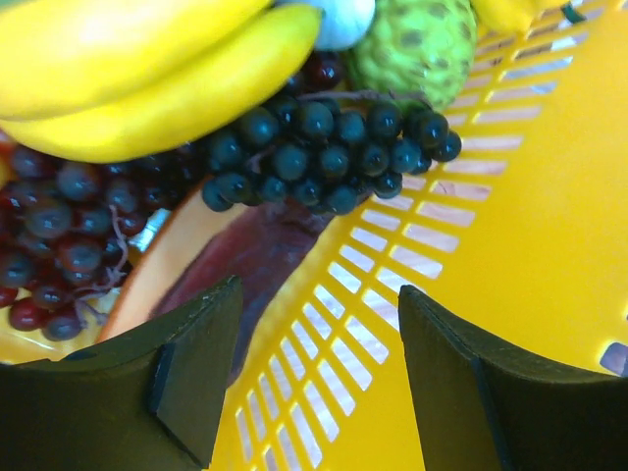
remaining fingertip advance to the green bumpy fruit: 4.6 inches
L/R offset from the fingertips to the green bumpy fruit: 1.9 inches right
